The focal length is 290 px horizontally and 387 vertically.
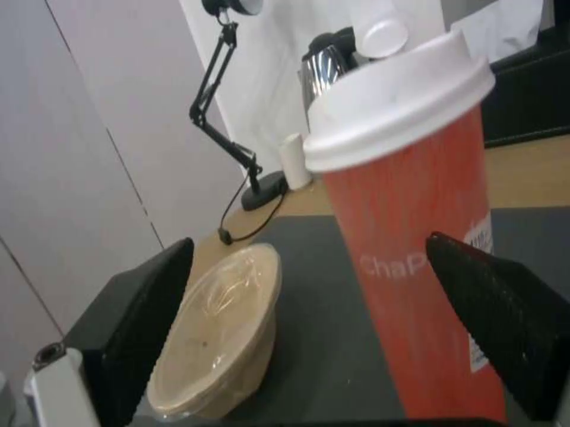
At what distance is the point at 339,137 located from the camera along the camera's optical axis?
127mm

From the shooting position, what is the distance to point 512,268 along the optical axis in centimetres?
8.9

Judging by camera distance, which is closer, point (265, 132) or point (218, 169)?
point (265, 132)

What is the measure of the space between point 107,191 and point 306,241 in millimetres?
884

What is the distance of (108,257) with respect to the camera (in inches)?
42.49

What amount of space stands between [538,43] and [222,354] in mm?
559

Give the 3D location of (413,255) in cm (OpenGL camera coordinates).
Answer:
(5.9, -1.4, -13.2)

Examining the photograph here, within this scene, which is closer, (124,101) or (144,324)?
(144,324)

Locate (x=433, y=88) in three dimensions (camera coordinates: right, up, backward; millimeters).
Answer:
(58, 37, -113)

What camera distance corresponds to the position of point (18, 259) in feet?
3.139

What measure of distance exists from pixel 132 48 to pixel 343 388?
1156 millimetres

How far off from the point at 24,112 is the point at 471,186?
1.260 meters

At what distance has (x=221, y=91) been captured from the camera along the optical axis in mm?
1134

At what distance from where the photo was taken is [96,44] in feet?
3.296

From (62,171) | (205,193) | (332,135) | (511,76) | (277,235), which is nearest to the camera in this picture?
(332,135)

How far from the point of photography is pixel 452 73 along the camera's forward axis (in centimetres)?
11.3

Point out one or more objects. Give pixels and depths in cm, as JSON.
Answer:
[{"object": "cup", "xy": [415, 238], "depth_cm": 12.9}]

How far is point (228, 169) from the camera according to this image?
1.256 m
